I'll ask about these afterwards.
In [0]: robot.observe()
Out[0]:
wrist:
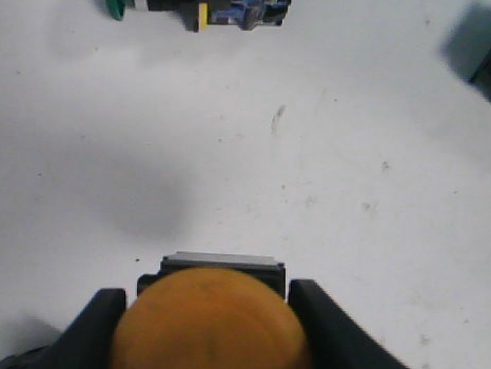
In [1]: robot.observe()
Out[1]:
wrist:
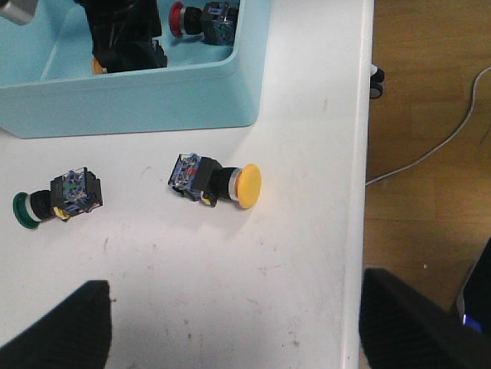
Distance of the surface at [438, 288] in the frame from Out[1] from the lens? Roughly 1038 millimetres from the viewpoint.
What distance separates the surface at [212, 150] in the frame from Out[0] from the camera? 251 millimetres.
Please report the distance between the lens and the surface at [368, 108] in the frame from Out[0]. Depth: 252 millimetres.
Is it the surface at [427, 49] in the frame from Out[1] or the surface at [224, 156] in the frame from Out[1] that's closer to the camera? Looks like the surface at [224, 156] in the frame from Out[1].
